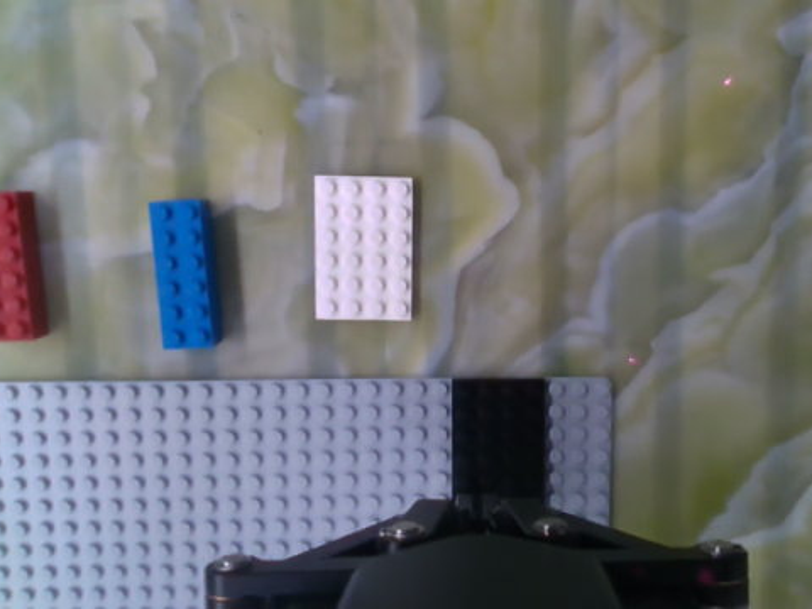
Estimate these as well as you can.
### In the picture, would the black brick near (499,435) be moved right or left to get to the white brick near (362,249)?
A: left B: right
A

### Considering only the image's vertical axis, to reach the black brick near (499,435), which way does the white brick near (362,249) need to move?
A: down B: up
A

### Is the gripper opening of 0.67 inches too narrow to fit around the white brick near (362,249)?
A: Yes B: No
A

